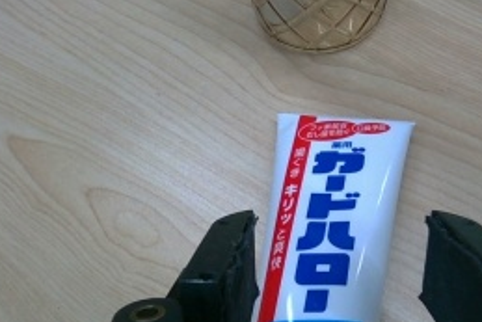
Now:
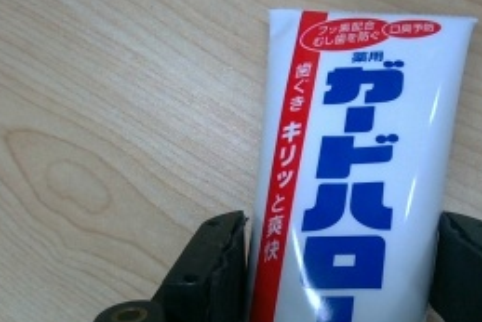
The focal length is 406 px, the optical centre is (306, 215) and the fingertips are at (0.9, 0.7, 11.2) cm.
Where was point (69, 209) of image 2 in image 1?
[129, 243]
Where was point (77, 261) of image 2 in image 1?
[131, 281]
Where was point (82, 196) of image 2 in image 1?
[139, 235]
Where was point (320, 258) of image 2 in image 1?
[308, 267]
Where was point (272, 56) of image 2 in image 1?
[279, 143]
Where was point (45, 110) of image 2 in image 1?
[117, 176]
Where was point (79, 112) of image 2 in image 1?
[141, 177]
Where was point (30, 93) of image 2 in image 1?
[107, 164]
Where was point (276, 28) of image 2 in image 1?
[282, 125]
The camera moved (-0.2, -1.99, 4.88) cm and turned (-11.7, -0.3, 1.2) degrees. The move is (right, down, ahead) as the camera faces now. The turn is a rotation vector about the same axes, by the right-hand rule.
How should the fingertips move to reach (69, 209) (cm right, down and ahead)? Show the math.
Same point in image 1: (129, 243)
Lens distortion: small
Corrected for the turn = (129, 243) rotated by (11.7, 0.3, -1.2) degrees = (130, 163)
Parallax in x = 130 − 69 = 61 px
Pixels from centre = 130 − 306 = -176 px
Depth = (focal length × move right − pixels from centre × move ahead) / parallax = (406 × (-0.2) − (-176) × 4.88) / 61 = (-81.2 − (-858.88)) / 61 = 777.68 / 61 = 12.7 cm
Right of the camera = (x − centre x) × depth / focal length = (69 − 306) × 12.7 / 406 = -7.4 cm
Down from the camera = (y − centre y) × depth / focal length = (209 − 215) × 12.7 / 406 = -0.2 cm
From the fingertips = (right, down, depth) − fingertips = (-7.4, -0.2, 12.7) − (0.9, 0.7, 11.2) = (-8.3, -0.9, 1.5) cm
Would closing now pinch that exact spot? no
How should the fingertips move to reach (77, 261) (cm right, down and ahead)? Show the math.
Same point in image 1: (131, 281)
Lens distortion: small
Corrected for the turn = (131, 281) rotated by (11.7, 0.3, -1.2) degrees = (136, 201)
Parallax in y = 201 − 261 = -60 px
Pixels from centre = 201 − 215 = -14 px
Depth = (focal length × move down − pixels from centre × move ahead) / parallax = (406 × (-1.99) − (-14) × 4.88) / (-60) = (-807.94 − (-68.32)) / (-60) = -739.62 / (-60) = 12.3 cm
Right of the camera = (x − centre x) × depth / focal length = (77 − 306) × 12.3 / 406 = -6.9 cm
Down from the camera = (y − centre y) × depth / focal length = (261 − 215) × 12.3 / 406 = 1.4 cm
From the fingertips = (right, down, depth) − fingertips = (-6.9, 1.4, 12.3) − (0.9, 0.7, 11.2) = (-7.8, 0.7, 1.1) cm
Would closing now pinch that exact spot? no
